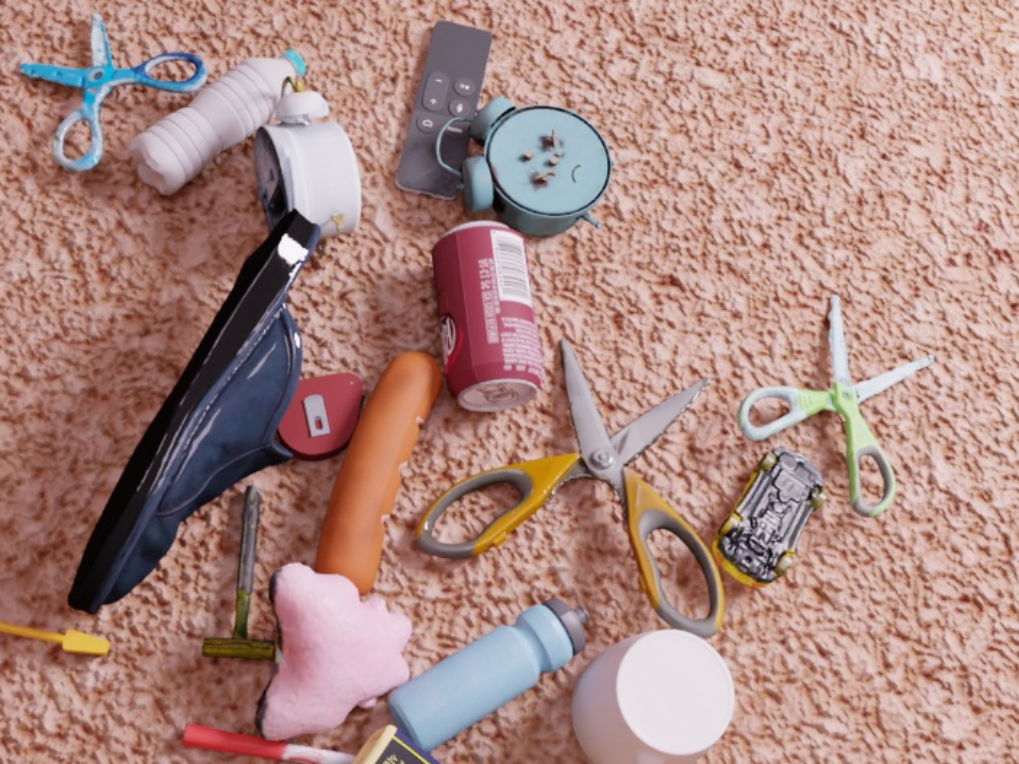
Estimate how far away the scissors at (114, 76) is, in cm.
91.2
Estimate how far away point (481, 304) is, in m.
0.833
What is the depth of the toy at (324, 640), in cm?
76.7
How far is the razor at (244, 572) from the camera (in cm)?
79.8
